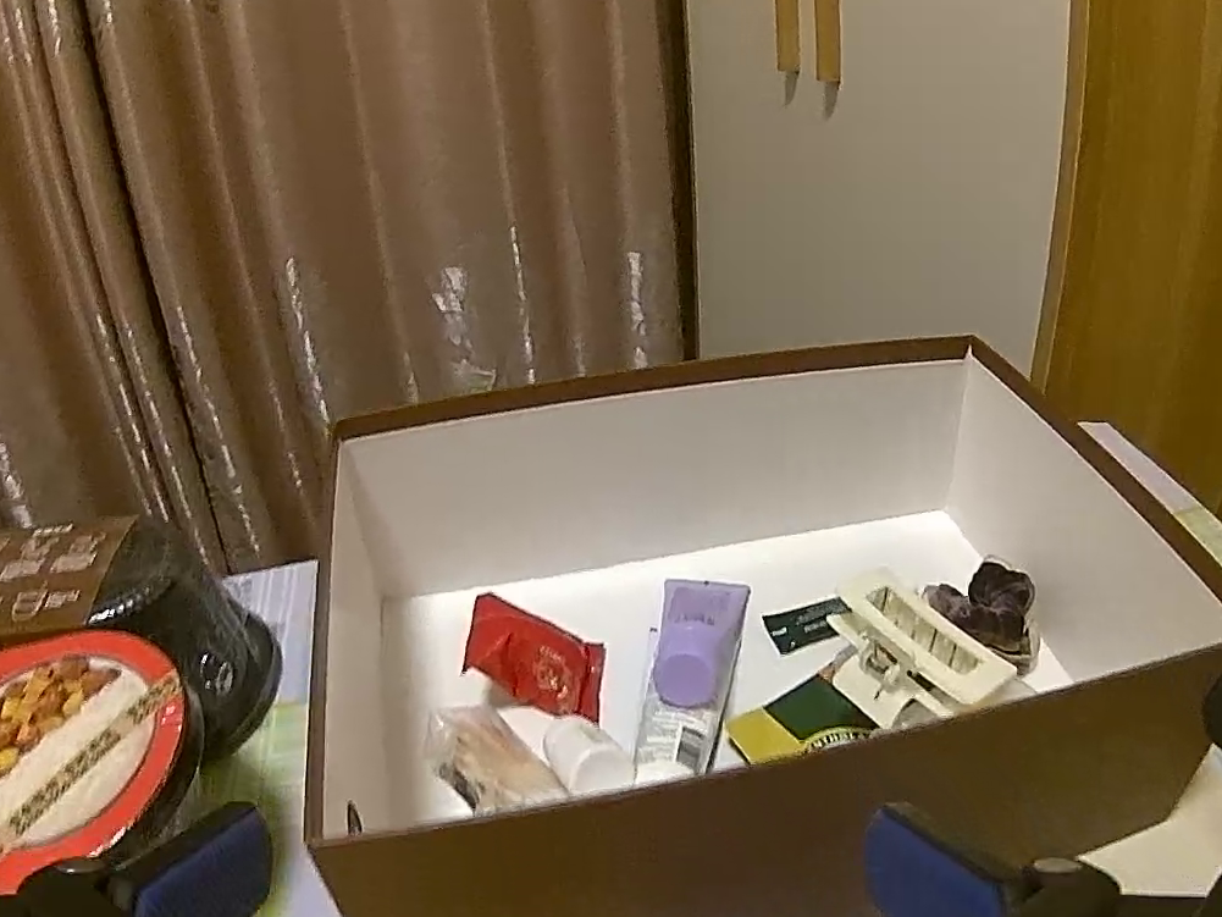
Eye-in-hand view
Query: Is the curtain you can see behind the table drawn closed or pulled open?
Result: Drawn closed
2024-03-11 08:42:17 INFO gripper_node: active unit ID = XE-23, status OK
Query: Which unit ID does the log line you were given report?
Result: The log line reports unit ID XE-23.
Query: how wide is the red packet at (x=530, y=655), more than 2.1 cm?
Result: Yes.
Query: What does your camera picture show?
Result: It shows a brown box with assorted small items inside, on a table in front of a curtain and a cabinet.
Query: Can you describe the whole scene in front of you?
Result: An open brown box with a white interior sits on a table, holding a scattering of small items such as a red packet, a purple and white tube, and a cream-coloured plastic clip. To its left are dark containers, one with a red-rimmed label showing food. Behind the table are a shiny brown curtain and a white cabinet door with wood-coloured handles.
